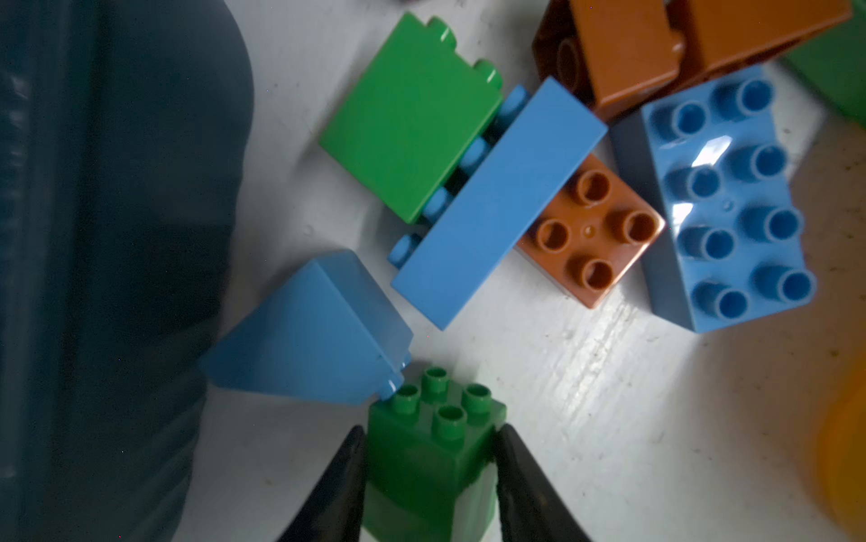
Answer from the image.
The side of the gripper that the blue brick seen at (320, 345) is on is the left.
The Euclidean distance from the gripper fingertips to the green brick seen at (422, 102) is 3.6 in.
According to the wrist camera, the blue brick seen at (320, 345) sits relative to the claw's center line at 1.2 in up.
The remaining forward travel before the fingers are even with the blue brick seen at (320, 345) is 0.2 in.
